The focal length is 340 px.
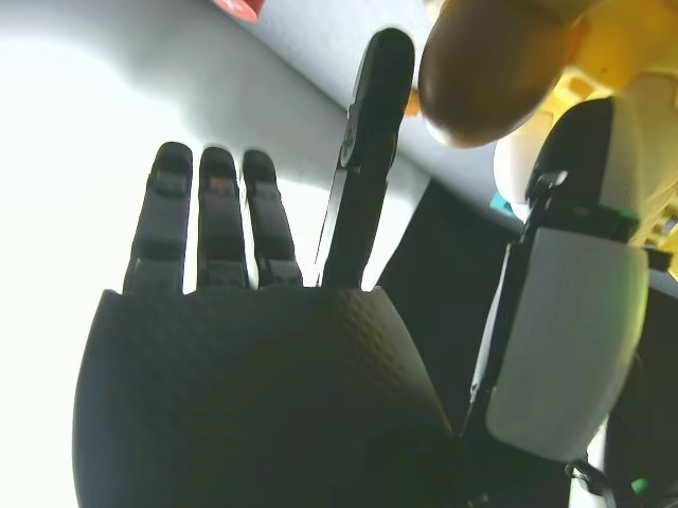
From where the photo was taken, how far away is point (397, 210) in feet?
1.753
